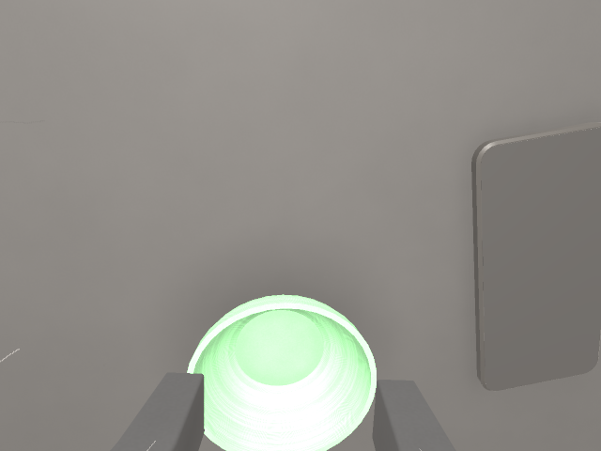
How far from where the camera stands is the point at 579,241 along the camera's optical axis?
243mm

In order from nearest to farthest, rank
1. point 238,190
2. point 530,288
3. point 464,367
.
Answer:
point 238,190, point 530,288, point 464,367

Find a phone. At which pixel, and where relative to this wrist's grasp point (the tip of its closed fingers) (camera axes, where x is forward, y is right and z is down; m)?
(537, 256), offset (0.133, 0.136, -0.029)

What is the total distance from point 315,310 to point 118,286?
4.31 inches

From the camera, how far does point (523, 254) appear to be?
0.796 ft

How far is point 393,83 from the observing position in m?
0.215

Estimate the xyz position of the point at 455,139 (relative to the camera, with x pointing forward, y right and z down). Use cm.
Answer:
(22.7, 8.1, -4.5)

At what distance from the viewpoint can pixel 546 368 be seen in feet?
0.886

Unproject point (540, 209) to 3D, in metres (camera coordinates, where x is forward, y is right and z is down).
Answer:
(0.235, 0.129, -0.009)

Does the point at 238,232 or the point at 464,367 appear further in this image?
the point at 464,367

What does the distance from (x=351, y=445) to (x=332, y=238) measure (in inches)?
5.79

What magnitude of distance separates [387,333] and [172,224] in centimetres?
14.0

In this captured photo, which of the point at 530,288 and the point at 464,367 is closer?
the point at 530,288

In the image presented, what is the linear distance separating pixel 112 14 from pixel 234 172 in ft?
0.289

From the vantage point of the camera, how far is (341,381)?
0.819 feet

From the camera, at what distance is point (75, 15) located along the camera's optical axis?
0.193 m

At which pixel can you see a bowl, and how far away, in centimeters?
[284,376], 25.9 centimeters

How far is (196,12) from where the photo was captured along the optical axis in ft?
0.645

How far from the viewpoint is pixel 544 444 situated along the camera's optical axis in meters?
0.302
